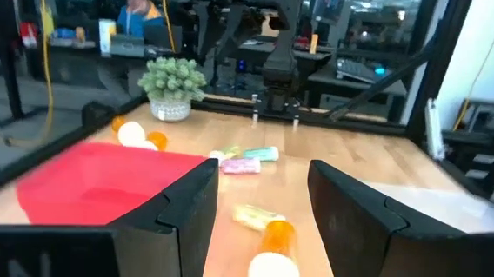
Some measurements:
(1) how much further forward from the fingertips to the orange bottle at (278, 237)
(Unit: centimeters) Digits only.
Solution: 14
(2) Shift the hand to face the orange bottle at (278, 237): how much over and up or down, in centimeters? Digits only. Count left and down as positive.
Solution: [-3, 15]
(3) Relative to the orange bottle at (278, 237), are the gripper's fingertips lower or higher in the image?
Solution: higher
